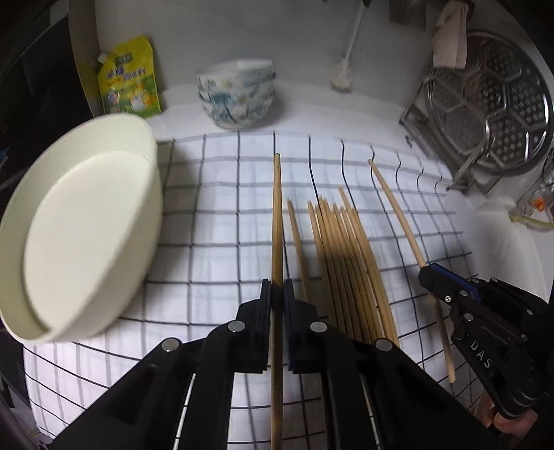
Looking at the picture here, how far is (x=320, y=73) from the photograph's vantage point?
32.4 cm

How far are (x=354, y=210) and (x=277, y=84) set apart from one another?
0.291 meters

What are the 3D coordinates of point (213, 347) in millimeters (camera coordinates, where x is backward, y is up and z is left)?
(-62, -39, 22)

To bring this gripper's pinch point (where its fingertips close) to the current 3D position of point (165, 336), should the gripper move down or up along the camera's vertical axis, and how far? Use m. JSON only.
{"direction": "down", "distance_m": 0.059}

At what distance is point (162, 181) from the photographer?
236 mm

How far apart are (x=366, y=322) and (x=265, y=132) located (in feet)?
0.849

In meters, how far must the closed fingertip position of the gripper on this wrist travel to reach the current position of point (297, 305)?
0.039

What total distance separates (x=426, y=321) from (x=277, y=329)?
7.61 inches

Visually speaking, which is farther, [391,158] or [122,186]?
[391,158]

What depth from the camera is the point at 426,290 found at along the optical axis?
206mm

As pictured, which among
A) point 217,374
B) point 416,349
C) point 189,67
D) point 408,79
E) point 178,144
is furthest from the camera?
point 408,79

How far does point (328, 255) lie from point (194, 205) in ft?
0.508

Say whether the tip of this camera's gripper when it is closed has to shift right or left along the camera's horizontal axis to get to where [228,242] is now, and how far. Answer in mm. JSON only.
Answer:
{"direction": "left", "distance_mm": 48}

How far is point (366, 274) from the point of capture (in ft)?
0.677

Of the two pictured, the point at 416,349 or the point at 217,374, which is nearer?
the point at 217,374

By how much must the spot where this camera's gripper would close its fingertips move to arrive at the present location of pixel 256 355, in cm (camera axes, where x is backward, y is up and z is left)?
(6.4, -0.9, 0.7)

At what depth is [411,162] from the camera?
0.895ft

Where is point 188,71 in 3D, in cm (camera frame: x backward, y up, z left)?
(-28.5, 30.1, 16.5)

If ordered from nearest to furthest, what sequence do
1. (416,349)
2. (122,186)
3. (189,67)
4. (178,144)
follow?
(416,349)
(122,186)
(178,144)
(189,67)

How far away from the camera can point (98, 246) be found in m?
0.162

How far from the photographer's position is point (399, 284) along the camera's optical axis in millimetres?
207

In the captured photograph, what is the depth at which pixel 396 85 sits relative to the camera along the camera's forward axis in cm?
33.3

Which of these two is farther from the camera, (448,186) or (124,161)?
(448,186)

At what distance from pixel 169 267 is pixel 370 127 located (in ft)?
1.412

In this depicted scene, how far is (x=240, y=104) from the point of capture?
24.3cm

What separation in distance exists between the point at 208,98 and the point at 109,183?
0.173 metres

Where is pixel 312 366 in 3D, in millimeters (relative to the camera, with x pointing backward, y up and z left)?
(-65, -48, -13)
